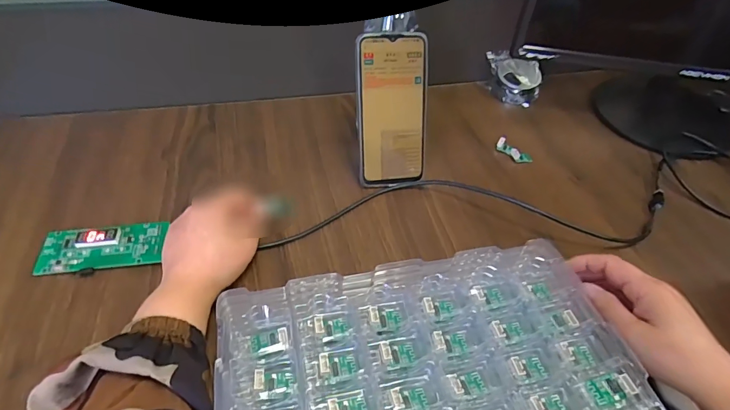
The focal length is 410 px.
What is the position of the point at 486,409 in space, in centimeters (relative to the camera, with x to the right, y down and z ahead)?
(8.2, 13.7, 27.5)

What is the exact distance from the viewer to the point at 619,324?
309mm

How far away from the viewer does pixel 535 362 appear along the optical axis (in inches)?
11.93

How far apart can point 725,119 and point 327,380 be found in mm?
684

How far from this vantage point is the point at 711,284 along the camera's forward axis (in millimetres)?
417

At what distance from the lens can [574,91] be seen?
0.620 m

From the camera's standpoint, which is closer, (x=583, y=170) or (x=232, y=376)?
(x=232, y=376)

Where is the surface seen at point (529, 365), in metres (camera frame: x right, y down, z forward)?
(0.121, 0.119, 0.302)

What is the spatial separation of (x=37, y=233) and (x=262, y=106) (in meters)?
0.296

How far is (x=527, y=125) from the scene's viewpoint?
58.2cm

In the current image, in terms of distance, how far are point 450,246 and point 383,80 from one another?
0.614 ft

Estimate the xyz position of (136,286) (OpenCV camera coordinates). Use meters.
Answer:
(-0.201, 0.072, 0.360)

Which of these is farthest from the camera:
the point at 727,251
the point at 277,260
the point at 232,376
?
the point at 727,251

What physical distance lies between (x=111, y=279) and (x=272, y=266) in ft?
0.455

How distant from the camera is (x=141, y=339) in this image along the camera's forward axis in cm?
26.5

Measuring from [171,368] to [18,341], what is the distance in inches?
6.49

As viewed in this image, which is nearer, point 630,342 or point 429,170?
point 630,342

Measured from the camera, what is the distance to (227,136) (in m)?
0.513

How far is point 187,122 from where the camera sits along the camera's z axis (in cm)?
52.7

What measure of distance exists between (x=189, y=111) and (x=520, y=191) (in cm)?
43.9

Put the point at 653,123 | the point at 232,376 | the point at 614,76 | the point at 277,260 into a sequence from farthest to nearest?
the point at 614,76 > the point at 653,123 > the point at 277,260 > the point at 232,376

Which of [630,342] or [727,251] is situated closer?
[630,342]

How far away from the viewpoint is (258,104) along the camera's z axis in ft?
1.874
